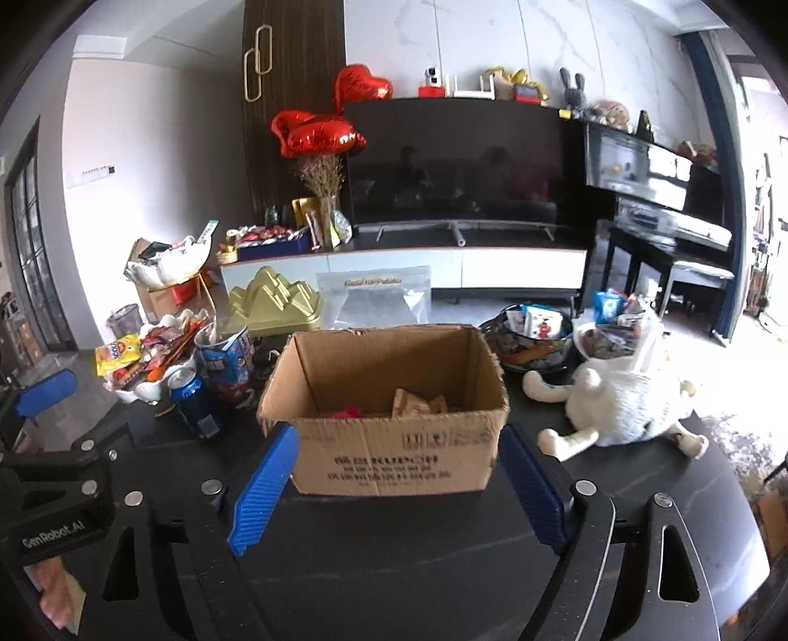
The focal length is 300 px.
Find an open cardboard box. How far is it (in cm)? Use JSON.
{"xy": [394, 454], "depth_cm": 28.0}
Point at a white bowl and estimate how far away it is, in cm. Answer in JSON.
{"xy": [143, 390], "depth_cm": 36.0}
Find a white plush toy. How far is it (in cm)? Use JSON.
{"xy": [626, 409], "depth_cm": 31.7}
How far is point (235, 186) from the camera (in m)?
2.936
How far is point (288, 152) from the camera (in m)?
1.360
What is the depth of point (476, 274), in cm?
142.6
